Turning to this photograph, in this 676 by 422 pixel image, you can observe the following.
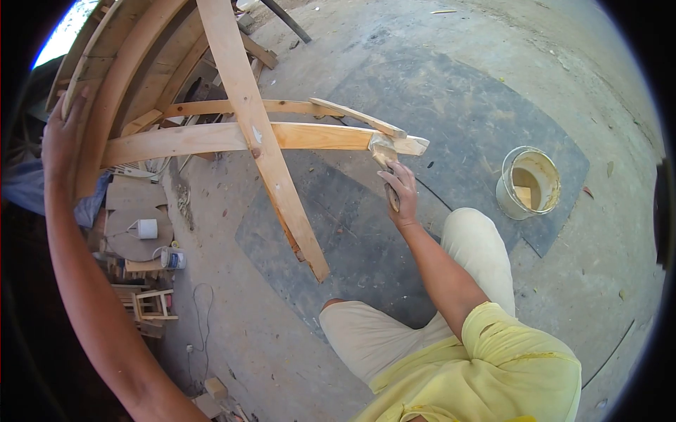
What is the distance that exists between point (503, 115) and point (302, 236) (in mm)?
861

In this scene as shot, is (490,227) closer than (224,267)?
Yes

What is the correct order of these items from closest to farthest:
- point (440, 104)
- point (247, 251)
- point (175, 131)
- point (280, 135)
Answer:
point (175, 131), point (280, 135), point (440, 104), point (247, 251)

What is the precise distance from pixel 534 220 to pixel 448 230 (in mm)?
413

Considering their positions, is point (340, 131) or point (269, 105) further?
point (269, 105)

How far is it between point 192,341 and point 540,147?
2.763 metres

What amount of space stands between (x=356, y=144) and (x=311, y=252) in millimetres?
291

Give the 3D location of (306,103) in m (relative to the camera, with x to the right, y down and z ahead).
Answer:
(-0.127, -0.454, 0.815)

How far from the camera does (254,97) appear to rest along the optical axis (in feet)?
0.968

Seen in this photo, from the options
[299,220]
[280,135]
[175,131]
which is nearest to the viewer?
[175,131]

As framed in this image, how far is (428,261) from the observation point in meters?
0.394

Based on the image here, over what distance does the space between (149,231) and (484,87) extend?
230.0 cm

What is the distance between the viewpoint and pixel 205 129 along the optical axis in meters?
0.305

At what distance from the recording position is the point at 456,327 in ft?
0.993

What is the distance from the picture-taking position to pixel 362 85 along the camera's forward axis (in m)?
0.926

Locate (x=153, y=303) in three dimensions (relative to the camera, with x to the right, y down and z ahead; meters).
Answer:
(-2.275, 1.113, 1.826)

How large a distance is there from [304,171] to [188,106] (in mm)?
596

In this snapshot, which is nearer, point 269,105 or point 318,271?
point 318,271

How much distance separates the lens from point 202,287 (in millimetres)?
1289

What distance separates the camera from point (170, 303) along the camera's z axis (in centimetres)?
172.2

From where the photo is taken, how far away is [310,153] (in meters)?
0.998

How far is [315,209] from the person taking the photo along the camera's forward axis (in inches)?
36.67

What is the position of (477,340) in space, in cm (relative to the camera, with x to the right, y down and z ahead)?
(18.7, 17.0, 21.3)
